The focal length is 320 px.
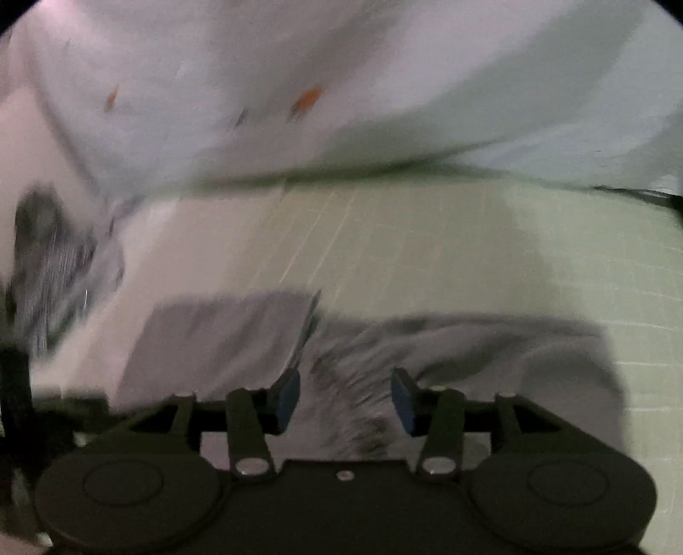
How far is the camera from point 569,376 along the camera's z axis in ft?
0.67

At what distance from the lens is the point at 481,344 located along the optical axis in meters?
0.24

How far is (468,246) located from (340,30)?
0.32m

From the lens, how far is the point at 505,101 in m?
0.30

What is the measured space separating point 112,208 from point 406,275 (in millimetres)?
865

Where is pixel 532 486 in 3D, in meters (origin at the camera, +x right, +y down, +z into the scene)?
(0.034, 0.035, 0.043)

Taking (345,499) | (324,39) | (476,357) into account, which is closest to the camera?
(345,499)

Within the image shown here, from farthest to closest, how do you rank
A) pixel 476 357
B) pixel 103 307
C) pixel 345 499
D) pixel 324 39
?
1. pixel 103 307
2. pixel 324 39
3. pixel 476 357
4. pixel 345 499

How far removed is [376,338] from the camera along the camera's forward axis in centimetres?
26.7

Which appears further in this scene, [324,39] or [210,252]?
[210,252]

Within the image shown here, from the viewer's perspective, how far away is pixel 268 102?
40.2 cm

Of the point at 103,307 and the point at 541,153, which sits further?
the point at 103,307

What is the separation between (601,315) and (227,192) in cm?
60.7

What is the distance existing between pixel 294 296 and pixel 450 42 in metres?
0.34

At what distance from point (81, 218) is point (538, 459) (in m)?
1.02

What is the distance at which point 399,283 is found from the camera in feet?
1.04

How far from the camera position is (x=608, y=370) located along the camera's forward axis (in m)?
0.20

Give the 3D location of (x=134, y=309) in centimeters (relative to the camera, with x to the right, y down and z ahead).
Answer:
(-31.3, 2.0, 39.0)

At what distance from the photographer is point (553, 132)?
31.9cm

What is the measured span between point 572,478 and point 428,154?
0.45 metres

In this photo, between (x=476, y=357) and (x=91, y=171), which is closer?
(x=476, y=357)

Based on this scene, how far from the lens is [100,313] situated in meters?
0.41

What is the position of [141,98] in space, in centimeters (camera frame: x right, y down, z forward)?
(-40.3, -38.4, 42.9)
